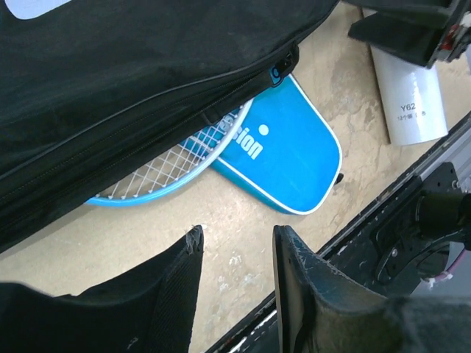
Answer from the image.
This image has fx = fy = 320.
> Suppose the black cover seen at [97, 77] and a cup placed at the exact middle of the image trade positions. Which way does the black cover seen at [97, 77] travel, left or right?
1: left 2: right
2: right
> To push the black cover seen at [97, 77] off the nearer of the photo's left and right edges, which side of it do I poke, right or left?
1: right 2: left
1: right
